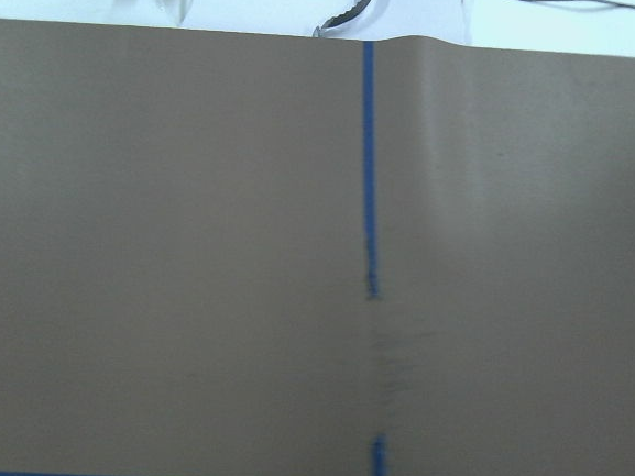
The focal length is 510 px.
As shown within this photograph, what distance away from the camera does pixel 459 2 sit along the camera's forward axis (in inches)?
24.62

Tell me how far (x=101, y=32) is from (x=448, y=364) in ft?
1.45

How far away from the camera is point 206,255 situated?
43.4 centimetres

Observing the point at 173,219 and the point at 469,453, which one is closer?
the point at 469,453

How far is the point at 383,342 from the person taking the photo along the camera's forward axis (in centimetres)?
41.5

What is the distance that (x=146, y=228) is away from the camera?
44.0cm

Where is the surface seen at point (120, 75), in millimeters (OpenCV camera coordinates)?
(-184, -153, 482)

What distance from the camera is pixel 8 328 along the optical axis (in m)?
0.41

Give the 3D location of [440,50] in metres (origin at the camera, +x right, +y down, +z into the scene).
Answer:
(0.120, -0.183, 0.496)

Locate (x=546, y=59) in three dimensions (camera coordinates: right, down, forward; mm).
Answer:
(224, -174, 496)

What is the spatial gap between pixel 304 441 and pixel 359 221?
7.24 inches

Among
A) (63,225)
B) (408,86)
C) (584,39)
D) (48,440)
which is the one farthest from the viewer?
(584,39)

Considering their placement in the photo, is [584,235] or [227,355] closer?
[227,355]

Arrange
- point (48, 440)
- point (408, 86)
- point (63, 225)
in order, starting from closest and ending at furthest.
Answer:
point (48, 440)
point (63, 225)
point (408, 86)

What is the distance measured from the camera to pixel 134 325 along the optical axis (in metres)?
0.42

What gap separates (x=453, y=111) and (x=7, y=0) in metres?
0.55

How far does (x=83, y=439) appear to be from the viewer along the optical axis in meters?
0.39

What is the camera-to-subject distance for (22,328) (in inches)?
16.32

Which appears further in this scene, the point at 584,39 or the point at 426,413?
the point at 584,39

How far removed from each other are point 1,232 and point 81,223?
0.07 metres

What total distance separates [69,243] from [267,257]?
0.550 ft

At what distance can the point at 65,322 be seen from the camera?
16.39 inches

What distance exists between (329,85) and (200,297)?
0.23m
